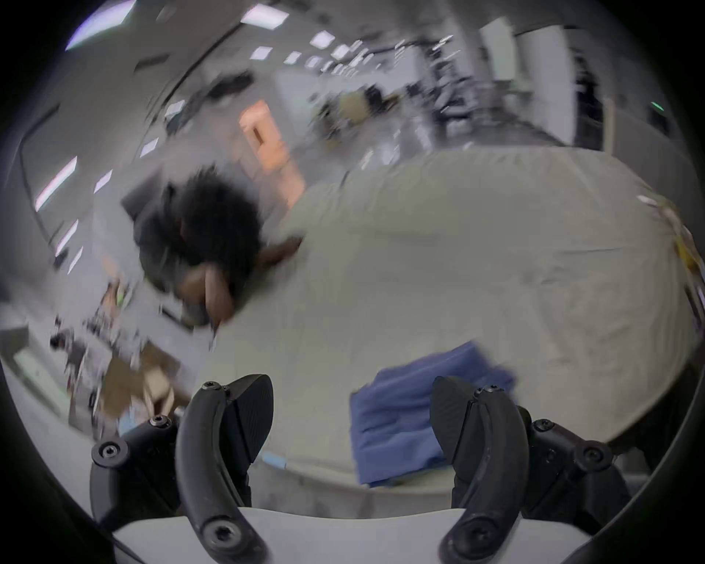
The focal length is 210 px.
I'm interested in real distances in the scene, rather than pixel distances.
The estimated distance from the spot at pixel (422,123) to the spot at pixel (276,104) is 4.695 meters.
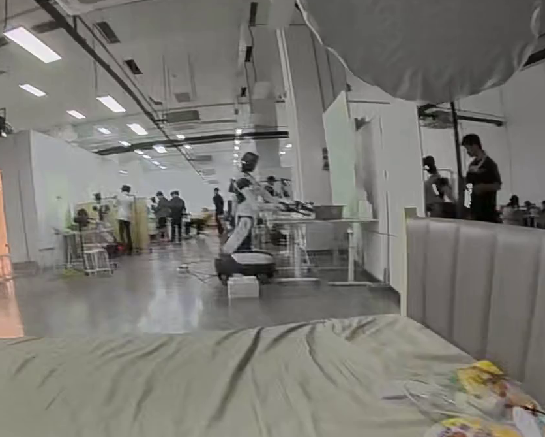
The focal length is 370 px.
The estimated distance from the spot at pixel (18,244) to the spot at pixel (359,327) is 7.259 meters.
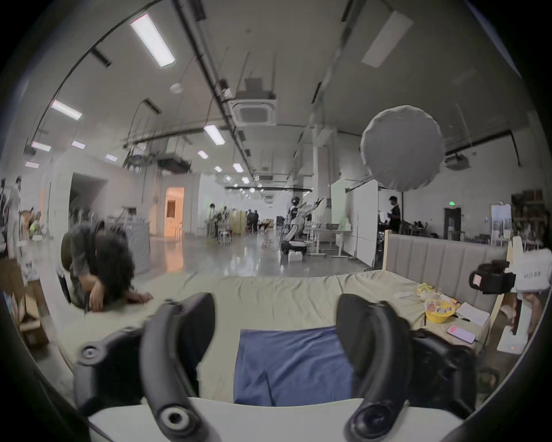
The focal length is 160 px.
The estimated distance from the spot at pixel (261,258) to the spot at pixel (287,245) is 0.771 meters.
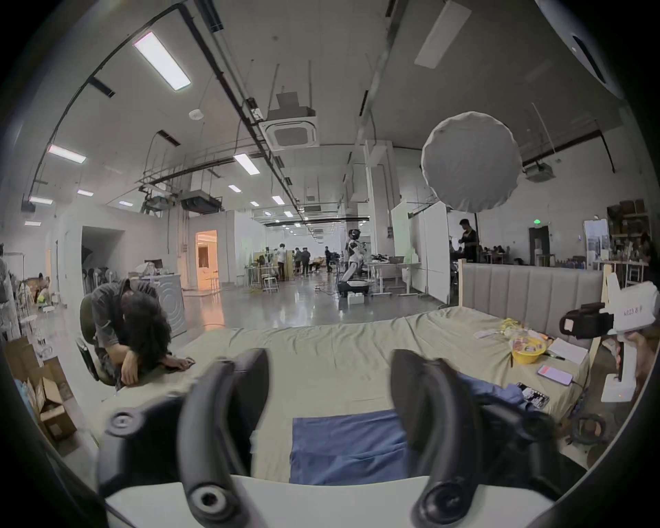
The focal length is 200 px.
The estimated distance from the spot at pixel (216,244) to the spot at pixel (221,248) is 0.316 meters.
